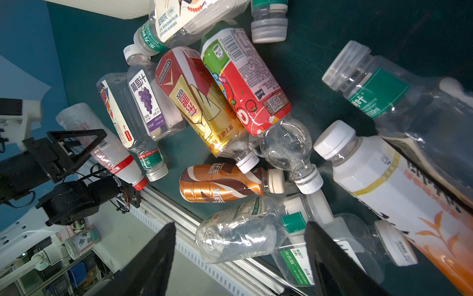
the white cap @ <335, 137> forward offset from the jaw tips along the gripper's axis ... 9 cm
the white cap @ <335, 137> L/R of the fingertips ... right
